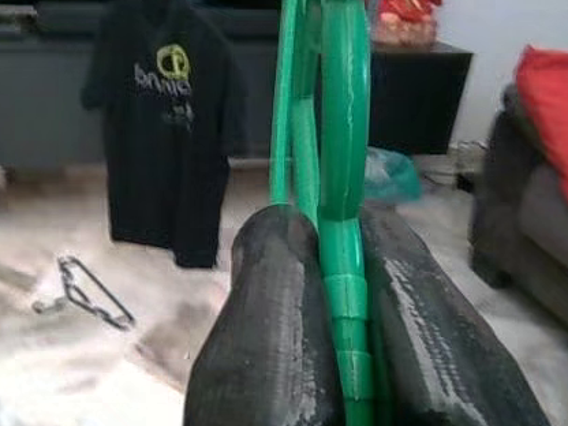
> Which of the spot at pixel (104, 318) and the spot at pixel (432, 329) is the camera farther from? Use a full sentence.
Given the spot at pixel (104, 318) and the spot at pixel (432, 329), the farther one from the lens is the spot at pixel (104, 318).
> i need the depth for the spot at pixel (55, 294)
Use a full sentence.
The range from the camera to the spot at pixel (55, 294) is 1309 millimetres.
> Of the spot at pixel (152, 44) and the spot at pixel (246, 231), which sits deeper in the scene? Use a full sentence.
Checking the spot at pixel (152, 44) against the spot at pixel (246, 231), the farther from the camera turns out to be the spot at pixel (152, 44).
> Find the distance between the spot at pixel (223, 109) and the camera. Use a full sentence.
The camera is separated from the spot at pixel (223, 109) by 1034 millimetres.
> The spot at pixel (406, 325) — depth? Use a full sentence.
The depth at the spot at pixel (406, 325) is 65 millimetres.
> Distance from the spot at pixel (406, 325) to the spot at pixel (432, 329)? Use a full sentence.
The spot at pixel (406, 325) lies at a distance from the spot at pixel (432, 329) of about 3 millimetres.
